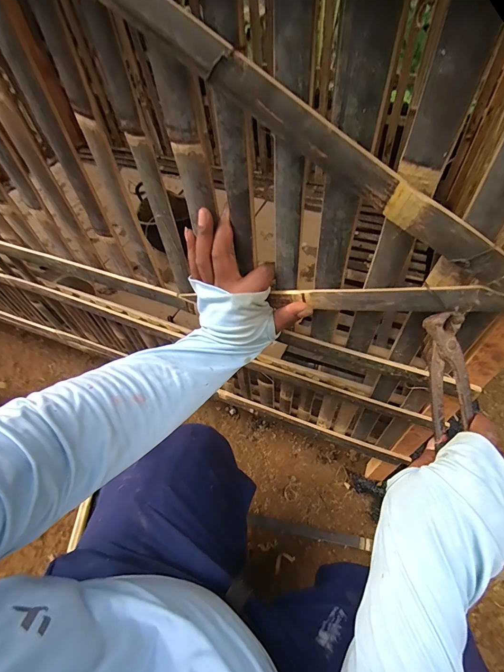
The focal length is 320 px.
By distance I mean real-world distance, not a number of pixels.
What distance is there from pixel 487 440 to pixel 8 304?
1.066 m

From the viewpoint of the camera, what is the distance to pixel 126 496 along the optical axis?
454 mm

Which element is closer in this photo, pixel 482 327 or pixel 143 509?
pixel 482 327

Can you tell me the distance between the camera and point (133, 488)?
1.516 feet

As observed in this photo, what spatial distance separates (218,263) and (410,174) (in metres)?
0.192

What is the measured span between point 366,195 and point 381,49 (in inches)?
2.95

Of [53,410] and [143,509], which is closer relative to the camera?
[53,410]

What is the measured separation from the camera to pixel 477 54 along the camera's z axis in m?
0.184

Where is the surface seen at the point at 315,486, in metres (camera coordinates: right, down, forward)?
(0.159, 0.381, 0.742)

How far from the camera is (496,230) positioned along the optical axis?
23.0 centimetres

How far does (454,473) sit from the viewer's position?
22.9 centimetres

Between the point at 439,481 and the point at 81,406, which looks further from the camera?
the point at 81,406

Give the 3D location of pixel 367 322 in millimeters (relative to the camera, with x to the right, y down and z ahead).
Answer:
(130, -11, 352)

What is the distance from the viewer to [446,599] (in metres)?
0.198

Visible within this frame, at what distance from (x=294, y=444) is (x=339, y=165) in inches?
28.13

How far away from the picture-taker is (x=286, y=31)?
21.5cm

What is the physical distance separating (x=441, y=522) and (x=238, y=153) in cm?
32.9

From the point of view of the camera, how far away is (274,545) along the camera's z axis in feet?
2.199

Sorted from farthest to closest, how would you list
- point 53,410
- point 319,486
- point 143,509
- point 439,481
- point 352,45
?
point 319,486 > point 143,509 > point 53,410 > point 439,481 > point 352,45

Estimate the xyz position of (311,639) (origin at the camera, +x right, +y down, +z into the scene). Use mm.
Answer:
(71, 362, 328)

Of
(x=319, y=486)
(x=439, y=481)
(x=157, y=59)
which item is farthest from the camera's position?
(x=319, y=486)

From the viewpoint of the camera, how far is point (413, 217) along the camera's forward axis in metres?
0.240

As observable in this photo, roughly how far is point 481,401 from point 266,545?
719 millimetres
